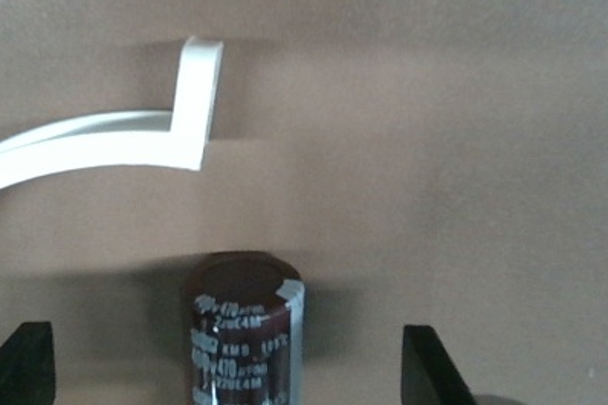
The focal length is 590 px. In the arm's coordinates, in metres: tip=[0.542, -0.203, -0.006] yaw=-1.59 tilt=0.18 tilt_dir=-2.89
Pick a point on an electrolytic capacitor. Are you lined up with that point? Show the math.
Electrolytic capacitor: at (242, 358)
Spot straight below the gripper: (227, 357)
Offset right in the picture ≈ 0.004 m
Offset up in the picture ≈ 0.020 m
Picture right, in the arm's axes = (cos(yaw), sin(yaw)) = (cos(-1.59), sin(-1.59)) = (-0.019, -1.000)
Picture up, in the arm's axes = (-sin(yaw), cos(yaw)) = (1.000, -0.019)
Move = offset right × picture right + offset up × picture up = 0.004 × (-0.019, -1.000) + 0.020 × (1.000, -0.019) = (0.020, -0.004) m
Target = tip + move = (0.542, -0.203) + (0.020, -0.004) = (0.562, -0.207) m
Distance to move = √(0.020² + (-0.004)²) = 0.02040 m
Lined up (within 0.02 m)? 0.02040 ≥ 0.02, so no
